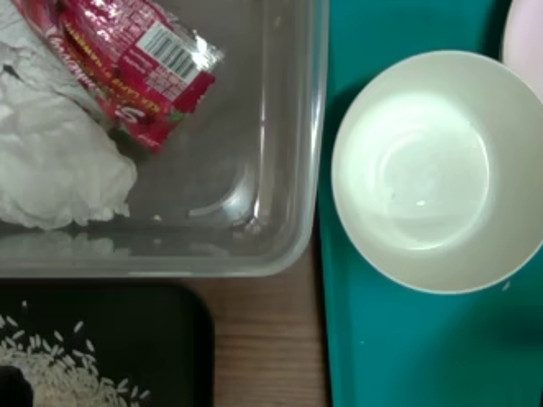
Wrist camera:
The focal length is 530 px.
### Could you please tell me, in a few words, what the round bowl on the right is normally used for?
Holding or serving food

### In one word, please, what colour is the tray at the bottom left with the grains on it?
Black

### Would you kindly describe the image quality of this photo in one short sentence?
The photo is slightly soft and grainy, though the main objects are still easy to make out.

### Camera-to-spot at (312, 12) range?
19.8 cm

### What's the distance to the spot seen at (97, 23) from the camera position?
25.3 cm

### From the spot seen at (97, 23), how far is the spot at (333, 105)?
13.0 cm

